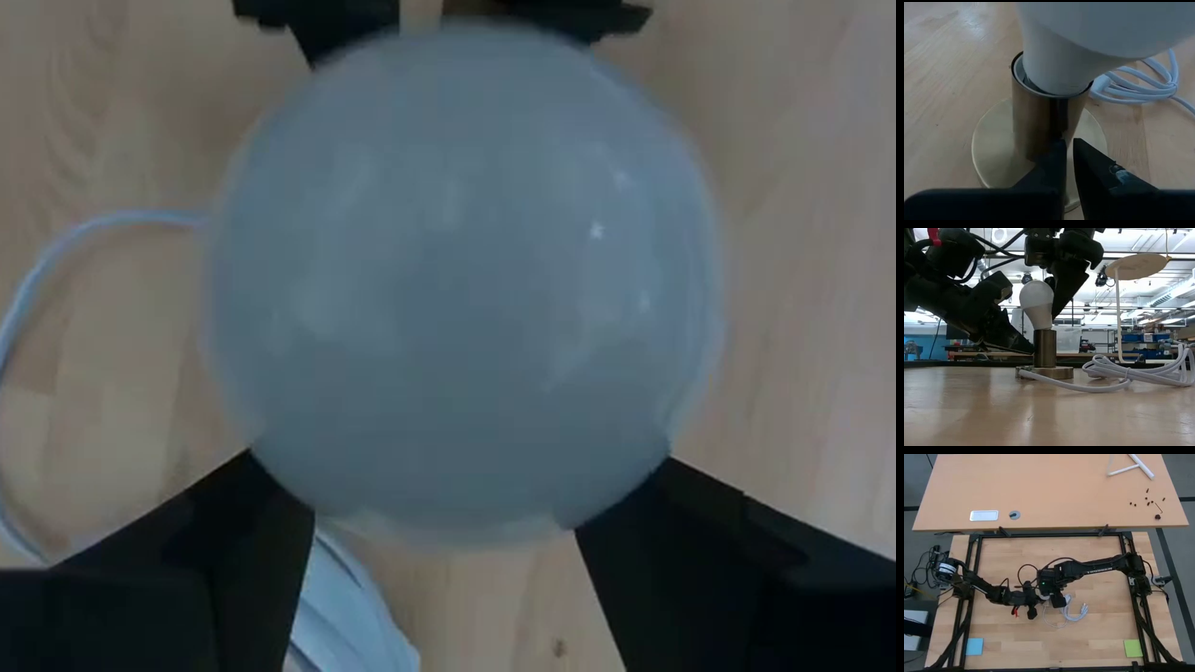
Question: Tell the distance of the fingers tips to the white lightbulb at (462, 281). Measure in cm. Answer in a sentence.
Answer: Measured from the fingertips, the white lightbulb at (462, 281) is 4.9 cm away.

